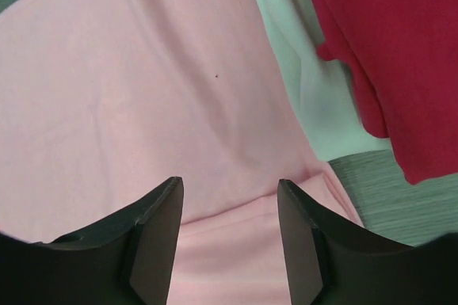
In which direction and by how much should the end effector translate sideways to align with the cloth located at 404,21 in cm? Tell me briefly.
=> 6.3 cm to the right or so.
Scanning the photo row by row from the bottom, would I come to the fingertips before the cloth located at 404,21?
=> Yes.
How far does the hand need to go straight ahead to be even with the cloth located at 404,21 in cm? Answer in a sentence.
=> The cloth located at 404,21 is 2.3 cm ahead.
